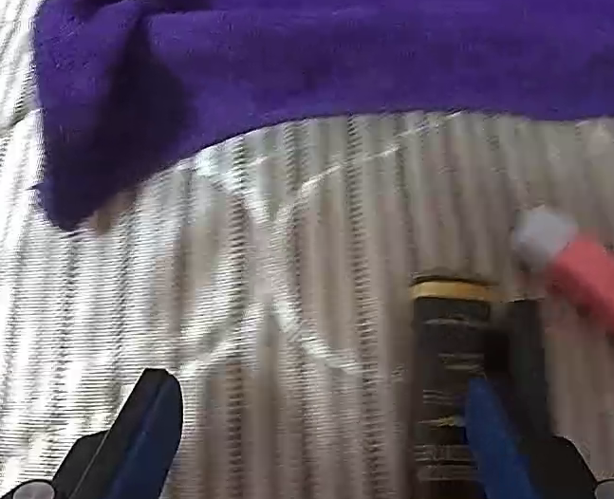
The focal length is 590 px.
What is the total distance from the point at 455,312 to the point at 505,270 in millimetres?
25

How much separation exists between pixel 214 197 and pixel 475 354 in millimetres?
83

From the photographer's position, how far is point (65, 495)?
0.070 metres

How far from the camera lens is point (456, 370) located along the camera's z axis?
0.443 ft

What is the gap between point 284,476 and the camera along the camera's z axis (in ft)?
0.426

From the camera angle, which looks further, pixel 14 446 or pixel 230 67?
pixel 230 67

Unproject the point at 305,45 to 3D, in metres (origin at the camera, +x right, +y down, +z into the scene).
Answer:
(-0.001, -0.054, 0.149)

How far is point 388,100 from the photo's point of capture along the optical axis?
170mm

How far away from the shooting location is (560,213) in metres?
0.165

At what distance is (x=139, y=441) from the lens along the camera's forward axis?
86 millimetres

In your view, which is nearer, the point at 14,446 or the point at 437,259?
the point at 14,446

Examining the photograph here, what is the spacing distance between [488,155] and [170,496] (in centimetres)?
13.3

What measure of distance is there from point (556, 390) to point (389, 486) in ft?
0.166

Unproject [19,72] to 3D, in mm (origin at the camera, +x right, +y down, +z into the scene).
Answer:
(-103, -62, 184)

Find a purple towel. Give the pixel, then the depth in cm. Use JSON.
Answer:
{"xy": [456, 30], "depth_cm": 14.9}

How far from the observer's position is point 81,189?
5.56 inches

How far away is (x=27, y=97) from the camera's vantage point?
0.179 metres

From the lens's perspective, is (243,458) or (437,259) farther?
(437,259)
